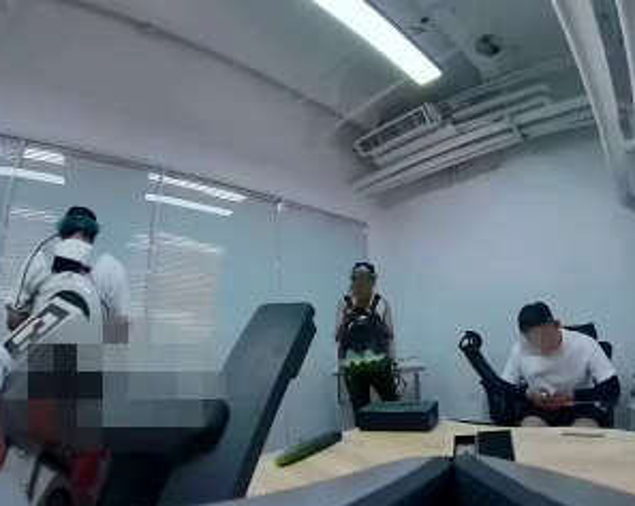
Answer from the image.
* **larger camera distance the surface at (589, 227) or the surface at (403, 88):** the surface at (403, 88)
* **the surface at (574, 270) depth from viewpoint:** 2.02 metres
* **the surface at (411, 171) to the surface at (274, 22) depth separation:** 0.68 metres
* **the surface at (574, 287) camera range:** 1.99 metres
* **the surface at (204, 342) ↔ the surface at (274, 22) distance:** 2.62 metres
* **camera-to-surface at (204, 342) distance:** 2.73 metres
